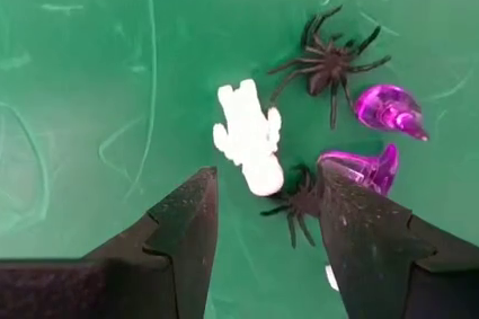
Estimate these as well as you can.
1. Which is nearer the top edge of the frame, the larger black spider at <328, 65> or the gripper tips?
The larger black spider at <328, 65>.
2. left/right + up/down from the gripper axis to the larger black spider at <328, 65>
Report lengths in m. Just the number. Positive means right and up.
0.02, 0.03
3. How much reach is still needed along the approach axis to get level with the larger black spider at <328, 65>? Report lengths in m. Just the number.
0.01
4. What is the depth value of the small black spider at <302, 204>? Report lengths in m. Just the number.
0.13
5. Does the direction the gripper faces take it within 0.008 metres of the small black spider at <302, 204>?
Nope.
